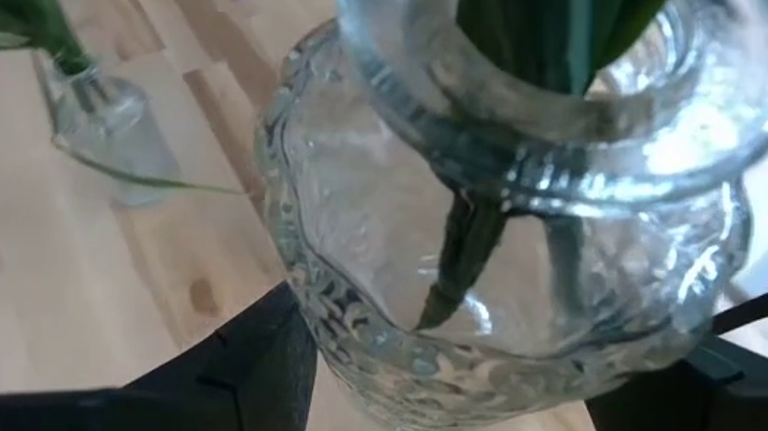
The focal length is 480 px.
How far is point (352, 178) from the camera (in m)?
0.066
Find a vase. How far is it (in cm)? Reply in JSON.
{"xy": [108, 133], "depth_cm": 31.8}
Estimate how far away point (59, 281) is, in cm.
34.9
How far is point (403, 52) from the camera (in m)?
0.060
